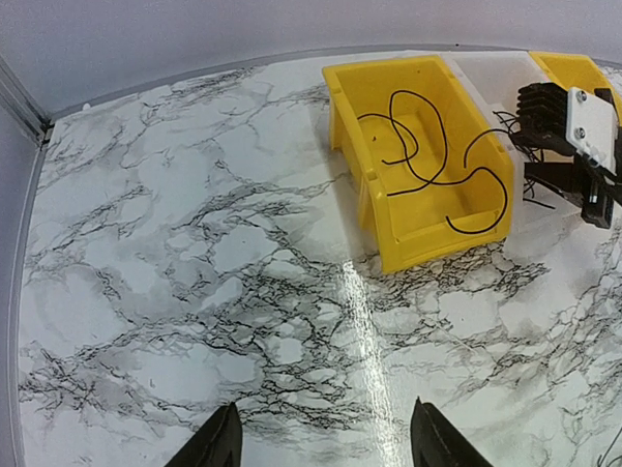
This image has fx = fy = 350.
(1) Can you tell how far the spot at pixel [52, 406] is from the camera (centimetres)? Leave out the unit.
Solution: 24.4
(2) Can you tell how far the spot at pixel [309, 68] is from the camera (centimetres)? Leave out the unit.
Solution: 39.7
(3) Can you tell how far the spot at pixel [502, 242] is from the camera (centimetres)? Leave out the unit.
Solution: 29.7
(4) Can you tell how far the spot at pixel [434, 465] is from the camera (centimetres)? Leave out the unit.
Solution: 6.9
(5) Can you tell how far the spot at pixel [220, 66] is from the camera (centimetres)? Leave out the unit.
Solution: 40.5
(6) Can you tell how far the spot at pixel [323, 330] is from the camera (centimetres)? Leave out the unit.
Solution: 27.2
